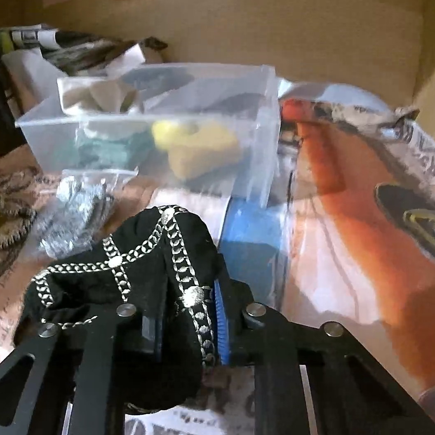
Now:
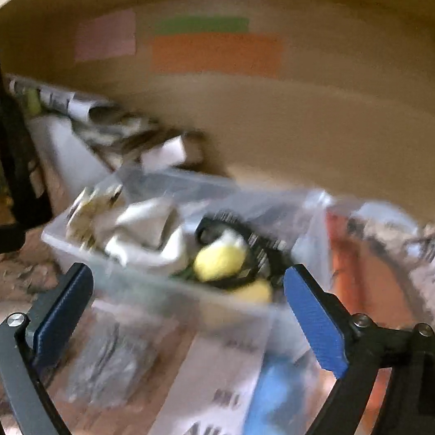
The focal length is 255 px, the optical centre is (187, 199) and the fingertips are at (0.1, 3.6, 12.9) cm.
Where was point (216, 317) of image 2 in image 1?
[177, 159]
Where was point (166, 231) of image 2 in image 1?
[127, 105]
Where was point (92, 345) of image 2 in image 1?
[54, 201]
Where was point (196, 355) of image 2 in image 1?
[159, 200]
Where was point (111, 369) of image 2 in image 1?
[68, 213]
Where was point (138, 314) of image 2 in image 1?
[102, 173]
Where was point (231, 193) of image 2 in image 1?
[191, 78]
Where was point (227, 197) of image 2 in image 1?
[187, 84]
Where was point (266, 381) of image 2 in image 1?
[235, 222]
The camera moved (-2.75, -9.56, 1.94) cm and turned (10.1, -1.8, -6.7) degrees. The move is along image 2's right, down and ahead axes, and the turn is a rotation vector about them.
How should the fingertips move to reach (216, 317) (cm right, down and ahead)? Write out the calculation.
Match in image 1: (177, 159)
Lens distortion: too large to triangulate
Depth by eye ≈ 18.0 cm
Right of the camera ≈ 2.2 cm
Down from the camera ≈ 9.0 cm
From the fingertips = (right, down, depth) - fingertips = (2.2, 9.0, 18.0) - (0.1, 3.6, 12.9) = (2.1, 5.4, 5.1) cm
Would closing now pinch that exact spot? no
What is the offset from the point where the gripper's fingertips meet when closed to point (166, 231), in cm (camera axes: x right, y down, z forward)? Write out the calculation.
Match in image 1: (127, 105)
Lens distortion: too large to triangulate
Depth by eye ≈ 25.9 cm
Right of the camera = (x - centre x) × depth / focal length = (166 - 187) × 25.9 / 255 = -2.1 cm
Down from the camera = (y - centre y) × depth / focal length = (231 - 199) × 25.9 / 255 = 3.3 cm
From the fingertips = (right, down, depth) - fingertips = (-2.1, 3.3, 25.9) - (0.1, 3.6, 12.9) = (-2.2, -0.3, 13.0) cm
Would closing now pinch that exact spot? no
